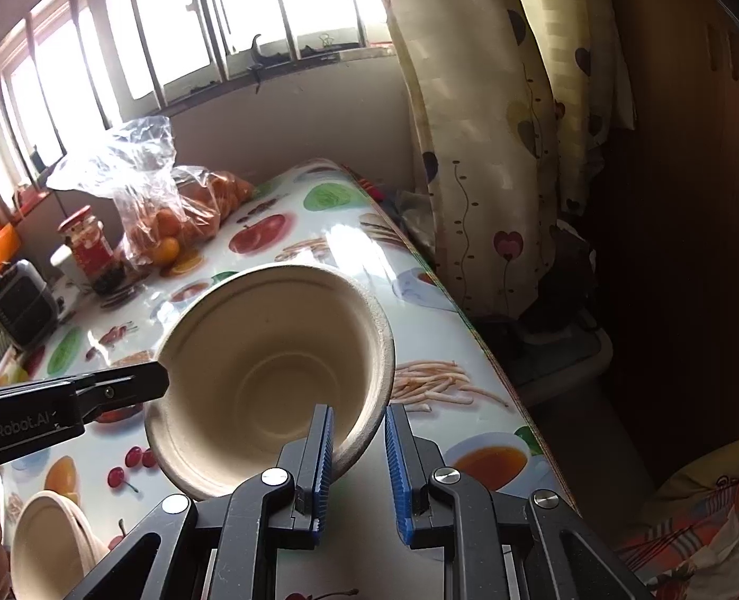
Prompt: What is the depth value of the spot at pixel 445,356 in cm? A rough figure will do. Format: JSON
Response: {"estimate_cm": 21}

Prompt: Tell me if the spot at pixel 490,439 is beyond 6.7 cm from the camera. Format: JSON
Response: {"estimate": true}

Prompt: What's the range from the camera to the spot at pixel 435,555 in cm? A rough figure will do. Format: JSON
Response: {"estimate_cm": 12}

Prompt: Tell me the distance from the viewpoint to the spot at pixel 148,383. Answer in cm. A rough figure will do. Format: JSON
Response: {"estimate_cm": 13}

Prompt: Camera-wise, the spot at pixel 326,388 or the spot at pixel 245,517, which is closer? Format: JSON
Response: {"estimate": "spot at pixel 245,517"}

Prompt: Compute the depth of the spot at pixel 291,418 in camera coordinates. Answer in cm. A rough figure will do. Format: JSON
Response: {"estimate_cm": 17}

Prompt: How far is the spot at pixel 435,555 from the spot at pixel 490,439 in cm? A rough figure will do. Format: JSON
Response: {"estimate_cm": 7}

Prompt: Compute the norm of the vector from the spot at pixel 291,418 to the spot at pixel 148,383. Answer in cm. A rough figure will do. Format: JSON
Response: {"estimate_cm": 8}

